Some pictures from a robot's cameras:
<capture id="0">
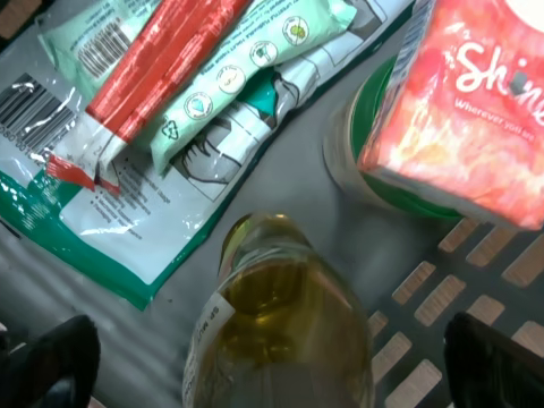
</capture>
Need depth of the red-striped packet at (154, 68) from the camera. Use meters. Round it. Close to 0.16m.
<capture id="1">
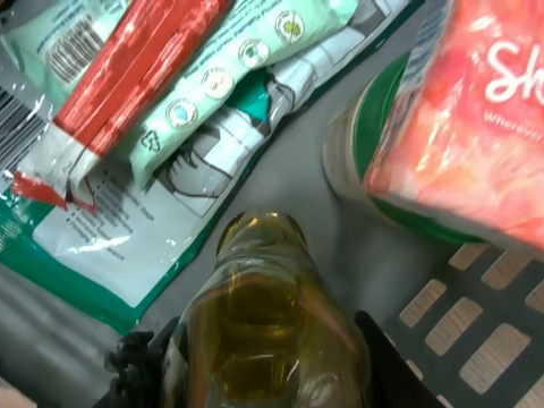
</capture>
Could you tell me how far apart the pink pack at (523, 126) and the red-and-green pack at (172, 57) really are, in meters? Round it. About 0.12m apart.
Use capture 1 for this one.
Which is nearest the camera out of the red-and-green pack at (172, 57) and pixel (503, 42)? Pixel (503, 42) is nearer the lens.
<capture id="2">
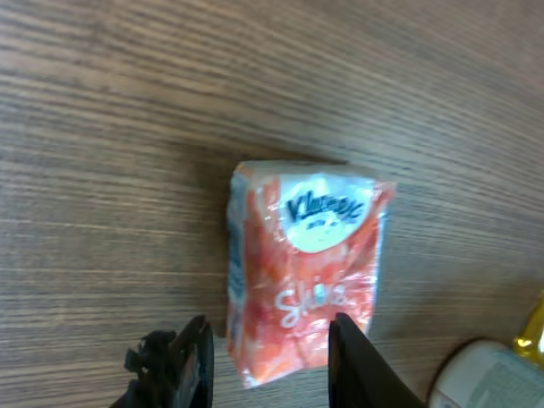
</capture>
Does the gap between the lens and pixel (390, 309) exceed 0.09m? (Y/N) Y
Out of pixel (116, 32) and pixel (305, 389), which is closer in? Pixel (116, 32) is closer to the camera.
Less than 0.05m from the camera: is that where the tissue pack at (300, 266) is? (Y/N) N
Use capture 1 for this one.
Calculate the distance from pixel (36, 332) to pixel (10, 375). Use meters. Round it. They're about 0.02m apart.
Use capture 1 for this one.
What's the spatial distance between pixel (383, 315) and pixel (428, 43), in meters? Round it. Estimated: 0.14m.
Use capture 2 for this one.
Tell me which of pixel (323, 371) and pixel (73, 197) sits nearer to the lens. Pixel (73, 197).
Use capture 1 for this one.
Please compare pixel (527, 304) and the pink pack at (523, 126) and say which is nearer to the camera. Going with the pink pack at (523, 126).
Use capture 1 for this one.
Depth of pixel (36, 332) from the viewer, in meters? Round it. Maybe 0.18m.
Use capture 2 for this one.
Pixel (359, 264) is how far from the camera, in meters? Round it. Roughly 0.13m from the viewpoint.
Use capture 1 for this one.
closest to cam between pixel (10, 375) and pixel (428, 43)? The nearer one is pixel (428, 43).
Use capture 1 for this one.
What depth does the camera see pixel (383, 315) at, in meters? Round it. It's about 0.19m away.
